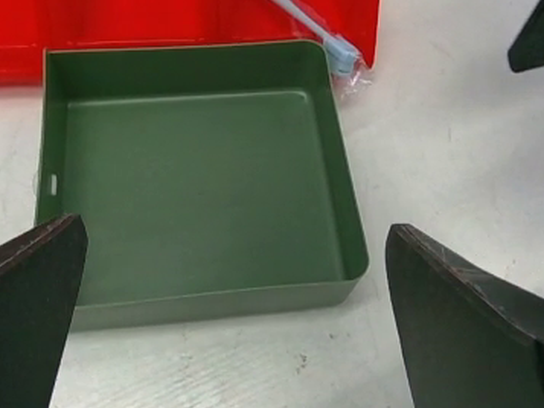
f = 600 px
- gripper pushed 30 centimeters where it points... still short of the green box at pixel 200,162? Return a boolean.
= false
- left shift needed to align gripper with the green box at pixel 200,162? Return a boolean.
= true
